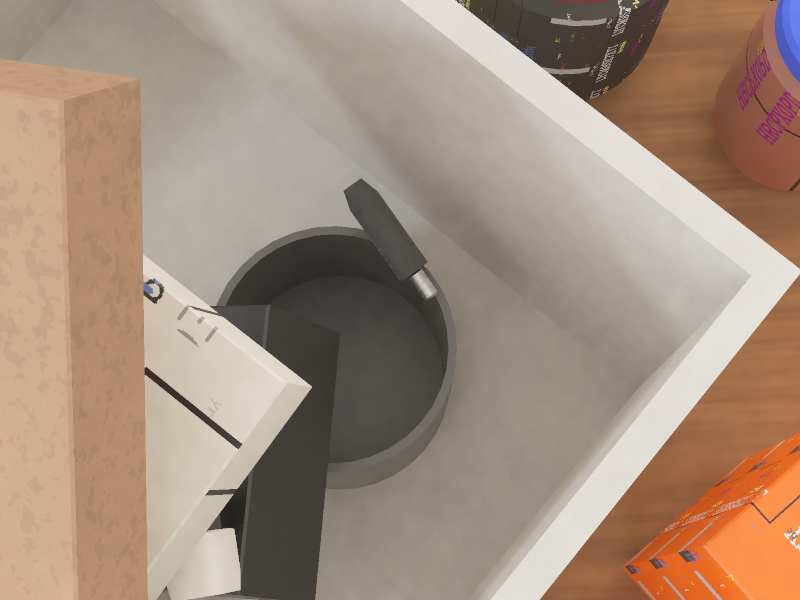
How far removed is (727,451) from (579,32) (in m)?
0.18

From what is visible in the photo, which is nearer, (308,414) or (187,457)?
(187,457)

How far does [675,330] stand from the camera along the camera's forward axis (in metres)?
0.54

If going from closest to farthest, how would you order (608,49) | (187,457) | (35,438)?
(35,438)
(187,457)
(608,49)

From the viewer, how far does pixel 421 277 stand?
1.895 ft

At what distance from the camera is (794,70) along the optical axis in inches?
22.32

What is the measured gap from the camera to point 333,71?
22.58 inches

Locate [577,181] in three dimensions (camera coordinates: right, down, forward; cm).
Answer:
(5.2, -3.5, 48.1)

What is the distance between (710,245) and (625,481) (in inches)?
2.69

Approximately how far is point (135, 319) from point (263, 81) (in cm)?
28.6

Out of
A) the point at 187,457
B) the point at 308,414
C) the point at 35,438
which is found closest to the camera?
the point at 35,438

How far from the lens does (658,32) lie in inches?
27.01

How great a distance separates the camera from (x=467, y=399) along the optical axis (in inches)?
25.72

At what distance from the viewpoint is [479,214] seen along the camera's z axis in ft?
1.96

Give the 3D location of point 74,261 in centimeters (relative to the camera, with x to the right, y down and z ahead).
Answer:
(-7.3, -0.9, 36.9)

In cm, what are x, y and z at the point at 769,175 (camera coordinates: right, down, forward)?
(14.7, -4.9, 65.4)

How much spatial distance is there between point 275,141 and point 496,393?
0.449ft

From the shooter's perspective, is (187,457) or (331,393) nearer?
(187,457)

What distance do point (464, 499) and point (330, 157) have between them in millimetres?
149

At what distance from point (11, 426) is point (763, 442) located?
35.6 centimetres

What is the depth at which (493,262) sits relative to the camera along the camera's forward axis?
64.6 centimetres

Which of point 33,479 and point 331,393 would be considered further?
point 331,393

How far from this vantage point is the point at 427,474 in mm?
648
